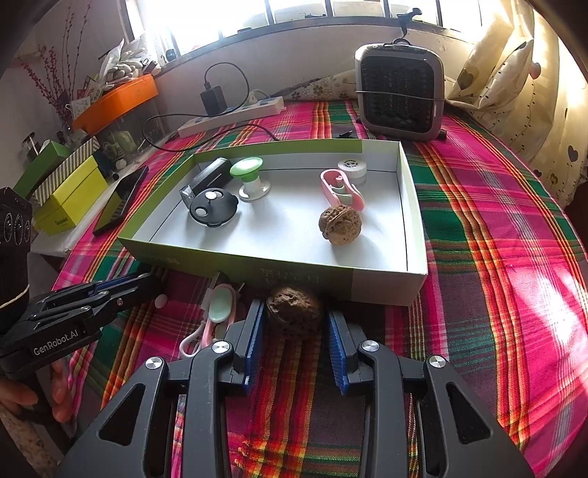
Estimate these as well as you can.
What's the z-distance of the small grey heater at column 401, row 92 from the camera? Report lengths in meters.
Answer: 0.206 meters
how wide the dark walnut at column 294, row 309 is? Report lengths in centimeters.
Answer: 2.9 centimeters
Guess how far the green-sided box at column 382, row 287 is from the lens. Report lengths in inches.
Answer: 4.3 inches
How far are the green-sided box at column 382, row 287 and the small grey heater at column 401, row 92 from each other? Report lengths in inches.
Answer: 9.7 inches
